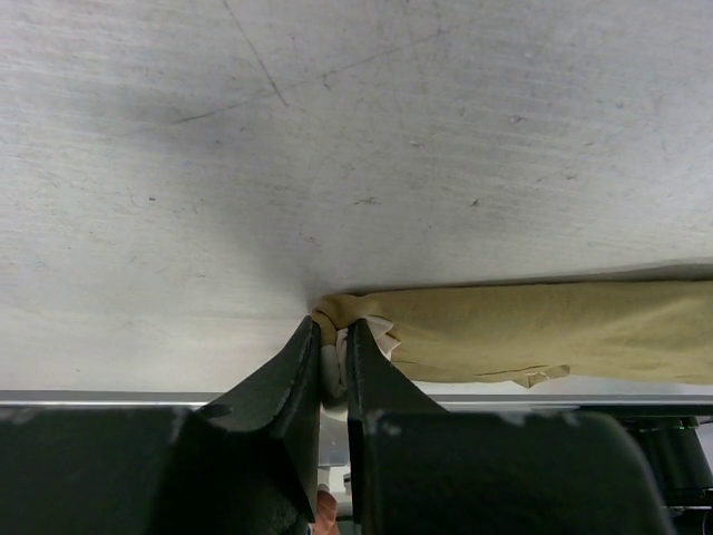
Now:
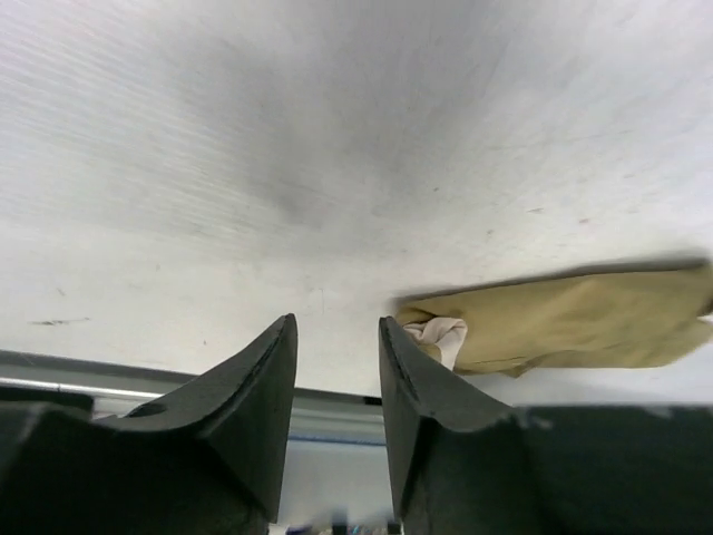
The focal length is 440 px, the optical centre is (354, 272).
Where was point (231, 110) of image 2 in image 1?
out of view
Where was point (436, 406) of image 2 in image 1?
on the gripper
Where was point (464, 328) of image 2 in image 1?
moved
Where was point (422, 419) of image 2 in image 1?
on the gripper
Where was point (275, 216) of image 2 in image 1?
out of view
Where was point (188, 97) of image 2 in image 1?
out of view
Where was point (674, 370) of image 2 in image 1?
out of view
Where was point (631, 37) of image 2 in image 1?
out of view
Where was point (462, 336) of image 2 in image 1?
moved
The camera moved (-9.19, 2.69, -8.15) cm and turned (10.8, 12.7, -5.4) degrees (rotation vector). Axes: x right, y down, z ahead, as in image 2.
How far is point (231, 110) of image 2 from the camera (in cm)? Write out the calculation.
Match in image 1: out of view, so can't triangulate
Depth by eye ≈ 13.1 cm
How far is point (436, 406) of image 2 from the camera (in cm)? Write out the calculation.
Match in image 1: it moves with the camera, so can't triangulate
Depth by eye ≈ 7.4 cm
